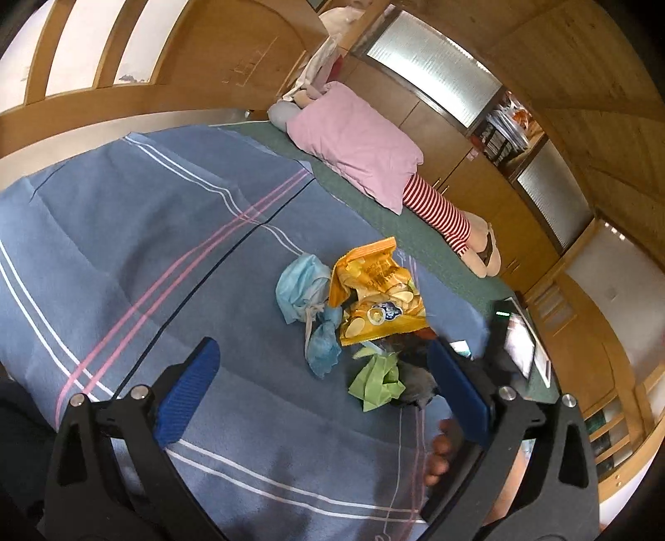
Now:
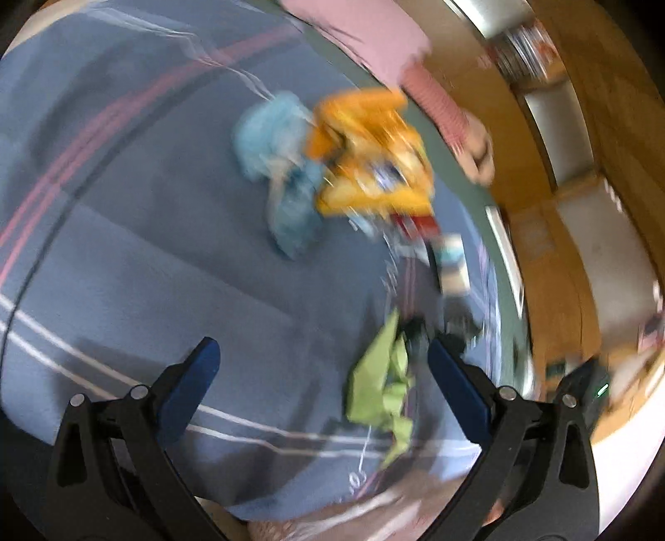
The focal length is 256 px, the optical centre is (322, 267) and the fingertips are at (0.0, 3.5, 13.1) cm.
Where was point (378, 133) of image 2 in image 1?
[378, 279]
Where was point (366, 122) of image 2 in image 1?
[368, 272]
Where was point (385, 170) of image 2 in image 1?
[385, 306]
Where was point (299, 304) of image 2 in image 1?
[329, 409]
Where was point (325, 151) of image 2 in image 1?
[340, 299]
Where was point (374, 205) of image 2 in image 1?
[381, 331]
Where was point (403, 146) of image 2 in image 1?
[396, 286]
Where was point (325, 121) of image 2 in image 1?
[339, 277]
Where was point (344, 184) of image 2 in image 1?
[356, 320]
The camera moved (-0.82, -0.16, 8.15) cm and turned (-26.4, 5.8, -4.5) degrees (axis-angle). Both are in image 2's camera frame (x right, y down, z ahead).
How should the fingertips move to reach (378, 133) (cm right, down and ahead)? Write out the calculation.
Same point in image 1: (378, 279)
Lens distortion: too large to triangulate
Estimated depth ~ 19.2 cm
Right of the camera ~ 4.8 cm
Down from the camera ~ -11.4 cm
Offset = (right, down, depth) - fingertips = (4.8, -11.4, 19.2) - (0.0, 3.5, 13.1) = (4.8, -14.9, 6.1) cm
Would closing now pinch that exact spot? no
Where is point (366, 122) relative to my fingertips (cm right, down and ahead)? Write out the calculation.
Same point in image 1: (368, 272)
Lens distortion: too large to triangulate
Estimated depth ~ 19.0 cm
Right of the camera ~ 3.8 cm
Down from the camera ~ -12.3 cm
Offset = (right, down, depth) - fingertips = (3.8, -12.3, 19.0) - (0.0, 3.5, 13.1) = (3.8, -15.8, 5.9) cm
Would closing now pinch that exact spot? no
